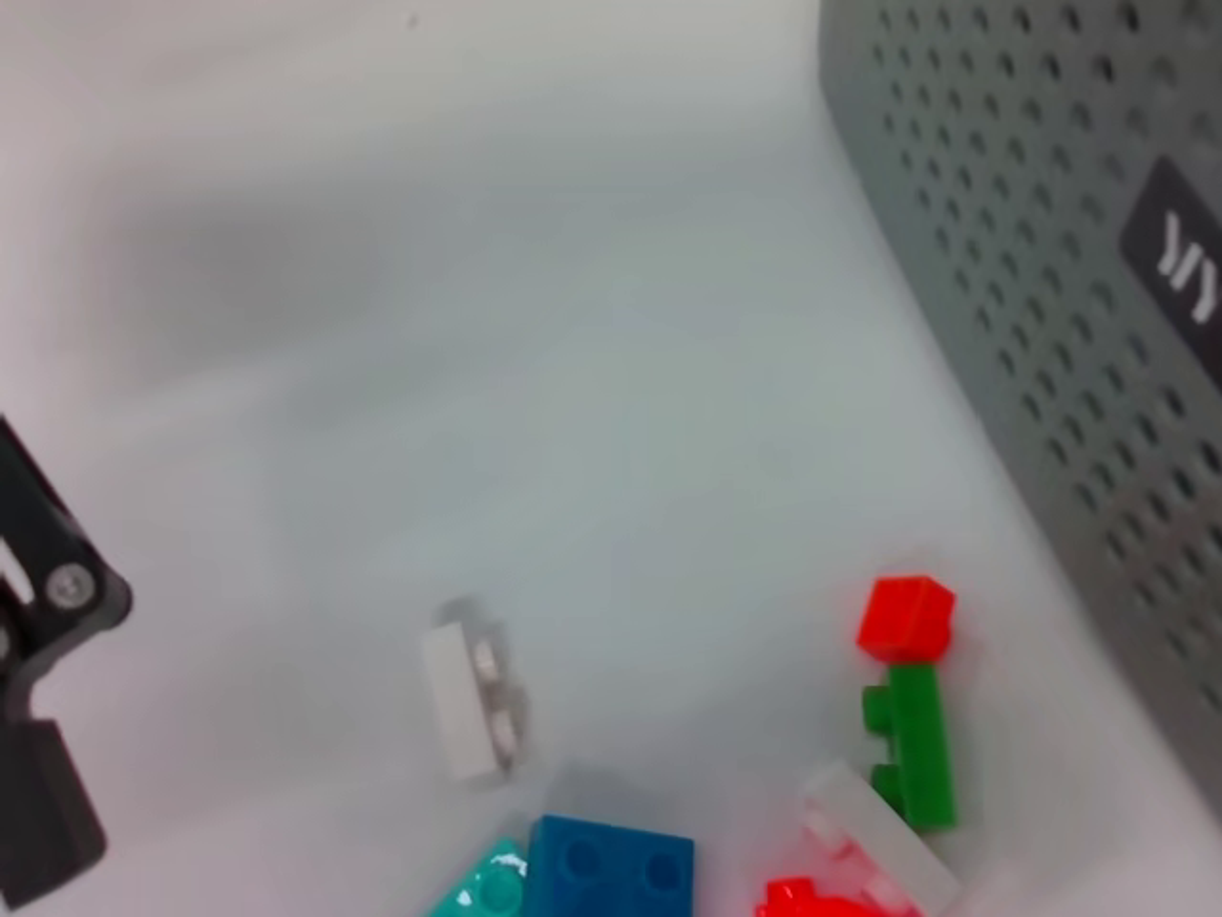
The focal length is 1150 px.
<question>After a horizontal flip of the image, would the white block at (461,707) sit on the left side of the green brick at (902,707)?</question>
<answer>No</answer>
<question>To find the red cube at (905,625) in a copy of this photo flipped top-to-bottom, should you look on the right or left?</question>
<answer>Right</answer>
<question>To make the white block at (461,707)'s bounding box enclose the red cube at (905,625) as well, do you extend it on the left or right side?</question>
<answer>Right</answer>
